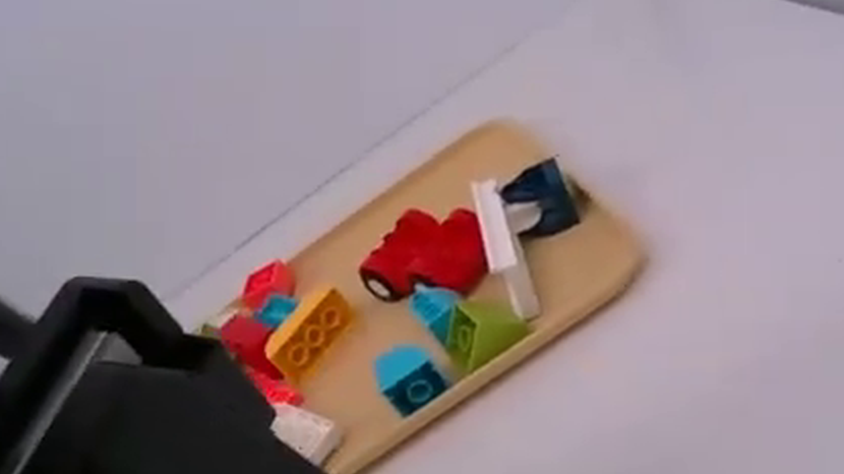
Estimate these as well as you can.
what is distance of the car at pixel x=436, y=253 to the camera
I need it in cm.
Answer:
Roughly 48.5 cm.
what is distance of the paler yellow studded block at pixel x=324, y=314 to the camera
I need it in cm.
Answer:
Roughly 51.9 cm.
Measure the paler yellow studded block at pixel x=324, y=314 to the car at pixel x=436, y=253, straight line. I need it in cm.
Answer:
Roughly 8.9 cm.
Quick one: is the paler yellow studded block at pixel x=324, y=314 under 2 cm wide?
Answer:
No.
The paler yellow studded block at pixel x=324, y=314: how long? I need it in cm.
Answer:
Roughly 6.2 cm.
